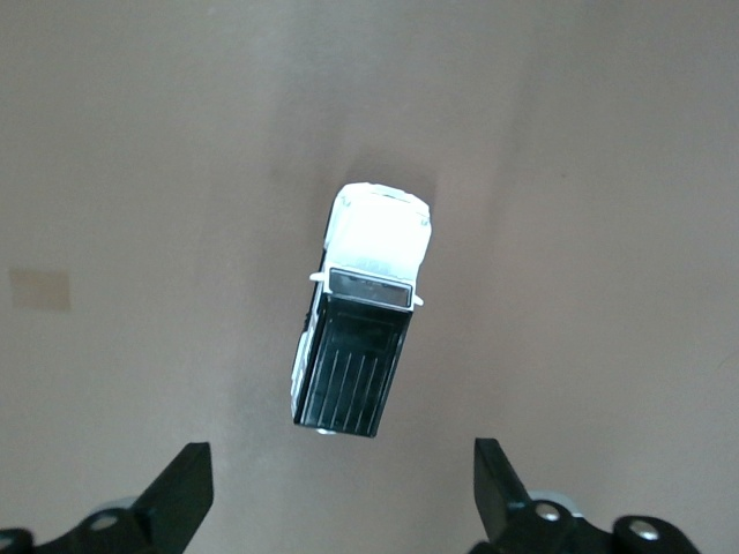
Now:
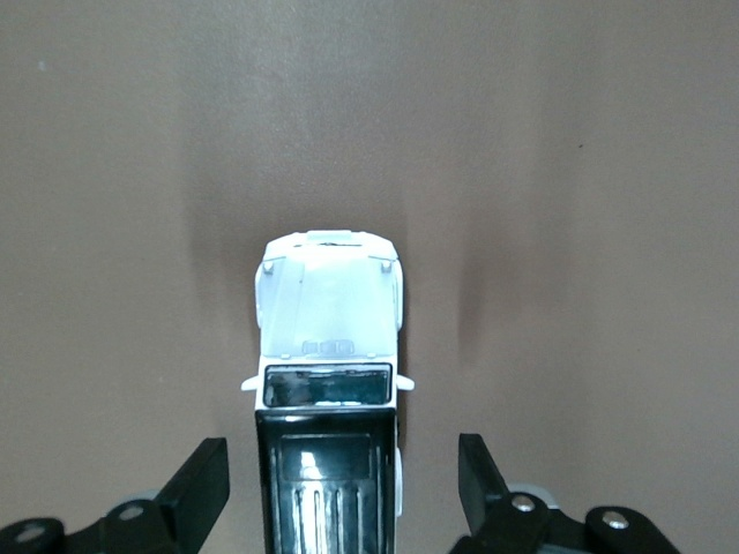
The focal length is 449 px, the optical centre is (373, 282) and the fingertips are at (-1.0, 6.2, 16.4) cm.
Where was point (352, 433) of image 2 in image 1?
[382, 320]
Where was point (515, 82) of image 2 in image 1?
[533, 120]
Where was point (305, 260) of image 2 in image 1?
[372, 203]
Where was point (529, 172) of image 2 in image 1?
[526, 184]
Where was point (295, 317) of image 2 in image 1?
[355, 240]
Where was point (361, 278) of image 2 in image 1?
[406, 225]
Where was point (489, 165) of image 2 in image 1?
[501, 172]
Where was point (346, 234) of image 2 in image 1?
[401, 193]
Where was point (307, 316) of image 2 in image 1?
[364, 241]
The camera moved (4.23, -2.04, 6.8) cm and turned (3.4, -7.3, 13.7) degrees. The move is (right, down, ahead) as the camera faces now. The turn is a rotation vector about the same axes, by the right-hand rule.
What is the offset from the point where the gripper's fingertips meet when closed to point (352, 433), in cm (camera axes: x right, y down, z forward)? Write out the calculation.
Same point in image 1: (382, 320)
Lens distortion: small
Without the rotation = (382, 320) rotated by (-3.4, 7.3, -13.7) degrees = (452, 337)
Disparity in x = 452 − 352 = 100 px
Pixels from centre = 452 − 373 = 79 px
Depth = (focal length × move right − pixels from centre × move ahead) ÷ disparity = (449 × 4.23 − 79 × 6.8) ÷ 100 = (1899.27 − 537.2) ÷ 100 = 1362.07 ÷ 100 = 13.6 cm
Right of the camera = (x − centre x) × depth ÷ focal length = (352 − 373) × 13.6 ÷ 449 = -0.6 cm
Down from the camera = (y − centre y) × depth ÷ focal length = (433 − 282) × 13.6 ÷ 449 = 4.6 cm
From the fingertips = (right, down, depth) − fingertips = (-0.6, 4.6, 13.6) − (-1.0, 6.2, 16.4) = (0.4, -1.6, -2.8) cm
Would the fingertips close on that exact spot? no
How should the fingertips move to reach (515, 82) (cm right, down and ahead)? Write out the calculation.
Same point in image 1: (533, 120)
Lens distortion: small
Without the rotation = (533, 120) rotated by (-3.4, 7.3, -13.7) degrees = (554, 101)
Disparity in x = 554 − 515 = 39 px
Pixels from centre = 554 − 373 = 181 px
Depth = (focal length × move right − pixels from centre × move ahead) ÷ disparity = (449 × 4.23 − 181 × 6.8) ÷ 39 = (1899.27 − 1230.8) ÷ 39 = 668.47 ÷ 39 = 17.1 cm
Right of the camera = (x − centre x) × depth ÷ focal length = (515 − 373) × 17.1 ÷ 449 = 5.4 cm
Down from the camera = (y − centre y) × depth ÷ focal length = (82 − 282) × 17.1 ÷ 449 = -7.6 cm
From the fingertips = (right, down, depth) − fingertips = (5.4, -7.6, 17.1) − (-1.0, 6.2, 16.4) = (6.4, -13.8, 0.7) cm
Would the fingertips close on that exact spot? no
